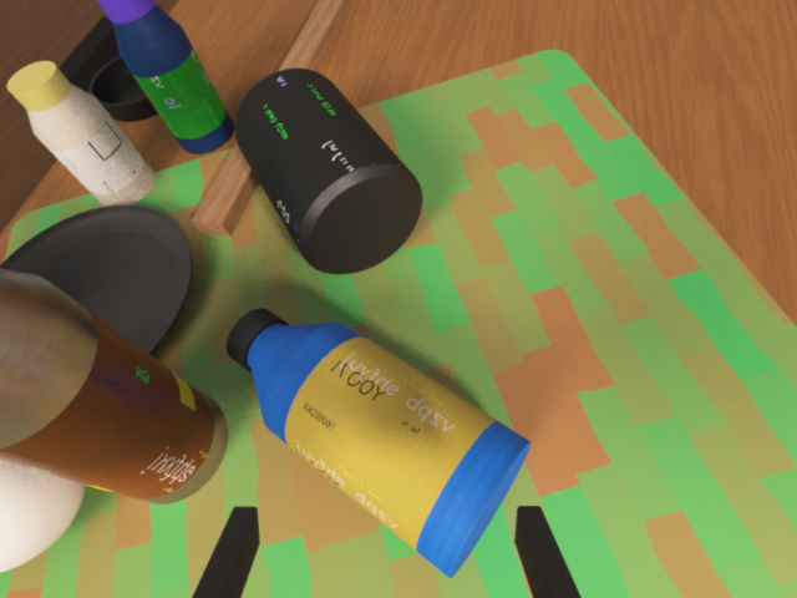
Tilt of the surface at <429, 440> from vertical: 85 degrees
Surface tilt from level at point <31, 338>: 65 degrees
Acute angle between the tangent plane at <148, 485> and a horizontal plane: 90 degrees
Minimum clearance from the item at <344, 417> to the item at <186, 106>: 185 millimeters
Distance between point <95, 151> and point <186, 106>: 66 millimeters
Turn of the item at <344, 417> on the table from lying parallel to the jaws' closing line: 37 degrees
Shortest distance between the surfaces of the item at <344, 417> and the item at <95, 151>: 178 millimeters
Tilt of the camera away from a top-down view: 32 degrees
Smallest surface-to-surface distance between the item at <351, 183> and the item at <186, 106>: 64 millimeters
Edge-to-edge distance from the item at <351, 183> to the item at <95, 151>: 91 millimeters
